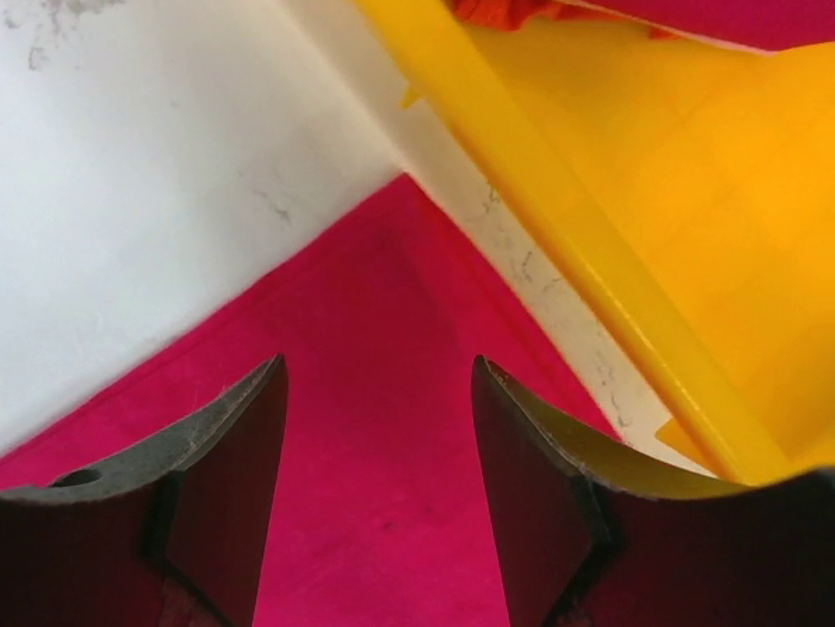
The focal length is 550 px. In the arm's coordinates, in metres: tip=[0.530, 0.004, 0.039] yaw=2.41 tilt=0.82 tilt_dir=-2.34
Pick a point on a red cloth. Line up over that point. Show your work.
Red cloth: at (381, 313)
Spot straight below the gripper: (374, 361)
Error right in the image ≈ 0.003 m
Error up in the image ≈ 0.015 m
Image right, in the arm's axes = (cos(yaw), sin(yaw)) = (cos(2.41), sin(2.41)) = (-0.744, 0.668)
Image up, in the arm's axes = (-sin(yaw), cos(yaw)) = (-0.668, -0.744)
Move = error right × image right + error up × image up = 0.003 × (-0.744, 0.668) + 0.015 × (-0.668, -0.744) = (-0.012, -0.009) m
New position = tip + move = (0.530, 0.004) + (-0.012, -0.009) = (0.518, -0.005) m
Length of the move = √((-0.012)² + (-0.009)²) = 0.015 m
Lined up before the move (within 0.02 m)? 0.015 < 0.02, so yes
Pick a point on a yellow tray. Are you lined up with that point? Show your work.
Yellow tray: at (664, 166)
Spot straight below the gripper: (374, 361)
Error right in the image ≈ 0.090 m
Error up in the image ≈ 0.060 m
Image right, in the arm's axes = (cos(yaw), sin(yaw)) = (cos(2.41), sin(2.41)) = (-0.744, 0.668)
Image up, in the arm's axes = (-sin(yaw), cos(yaw)) = (-0.668, -0.744)
Move = error right × image right + error up × image up = 0.090 × (-0.744, 0.668) + 0.060 × (-0.668, -0.744) = (-0.107, 0.015) m
New position = tip + move = (0.530, 0.004) + (-0.107, 0.015) = (0.423, 0.019) m
Length of the move = √((-0.107)² + 0.015²) = 0.108 m
Lined up (within 0.02 m)? 0.108 ≥ 0.02, so no
